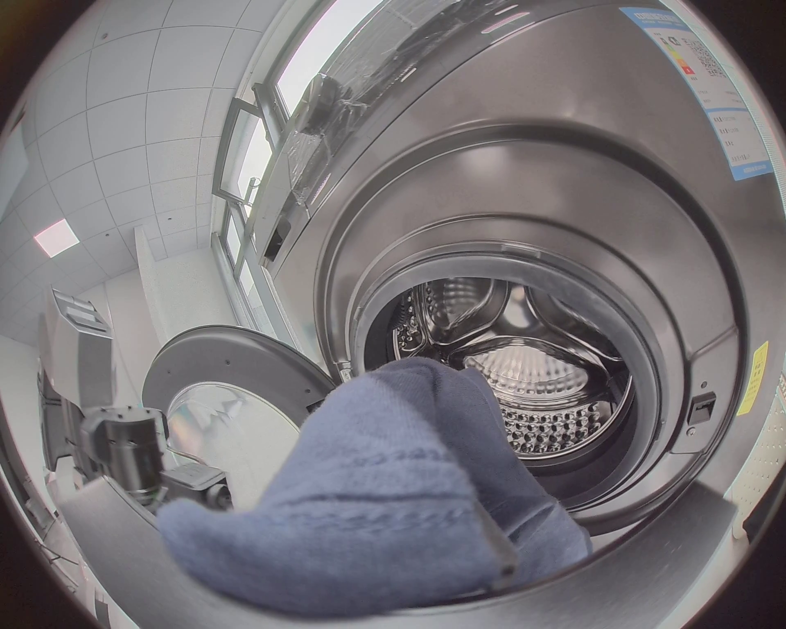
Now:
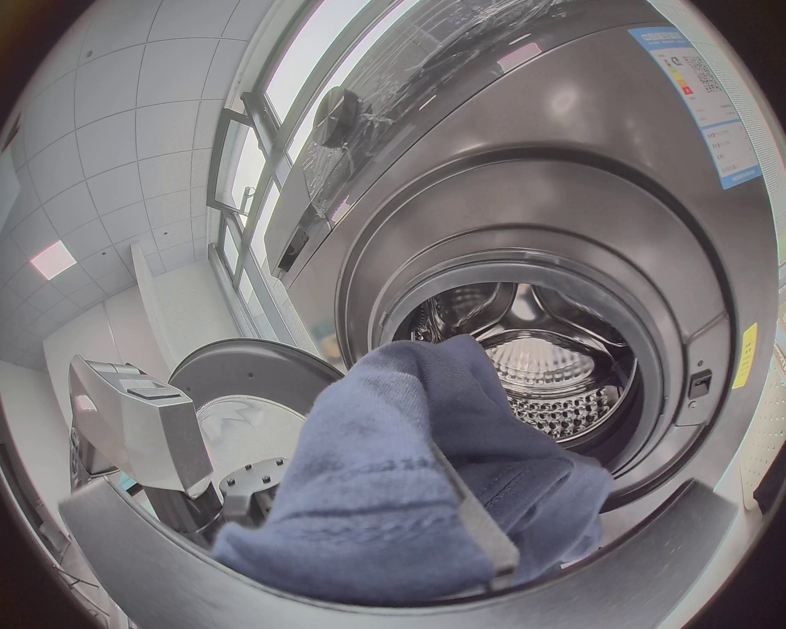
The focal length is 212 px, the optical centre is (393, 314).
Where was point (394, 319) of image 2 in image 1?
[368, 314]
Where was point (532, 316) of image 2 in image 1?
[525, 323]
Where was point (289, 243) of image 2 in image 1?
[274, 232]
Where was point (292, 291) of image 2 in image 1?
[277, 281]
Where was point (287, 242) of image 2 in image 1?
[272, 231]
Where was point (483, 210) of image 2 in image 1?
[458, 196]
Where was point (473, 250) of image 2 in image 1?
[448, 240]
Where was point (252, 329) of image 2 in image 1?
[251, 322]
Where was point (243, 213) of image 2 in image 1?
[248, 203]
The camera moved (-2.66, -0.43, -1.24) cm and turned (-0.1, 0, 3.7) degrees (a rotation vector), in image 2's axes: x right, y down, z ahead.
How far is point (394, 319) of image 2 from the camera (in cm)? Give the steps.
Match in image 1: (368, 314)
Lens distortion: small
Without the rotation = (368, 314) rotated by (0.1, 0, -3.7) degrees = (368, 315)
Parallax in x = 368 - 394 = -26 px
Pixels from centre = 368 - 393 = -25 px
Depth = (focal length * move right - pixels from centre * move ahead) / parallax = (212 * (-2.66) - (-25) * (-1.24)) / (-26) = (-563.92 - 31) / (-26) = -594.92 / (-26) = 22.9 cm
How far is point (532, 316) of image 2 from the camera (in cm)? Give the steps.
Match in image 1: (525, 323)
Lens distortion: too large to triangulate
Depth by eye ≈ 39.2 cm
